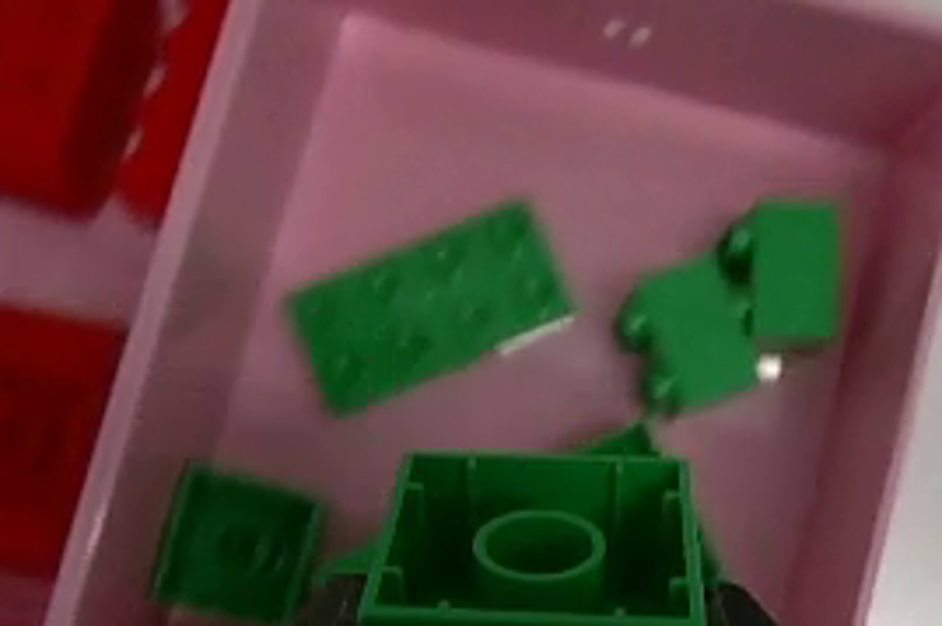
* **the red plastic brick at (33, 372) to the green brick at (407, 319) dist (inches):** 3.3
* **the green brick at (407, 319) longest dimension (inches):** 2.4
* **the green brick at (407, 319) grip opening (inches):** 1.2
* **the red plastic brick at (33, 372) camera range (inches):** 12.2
* **the green brick at (407, 319) z distance from camera (inches):** 12.8
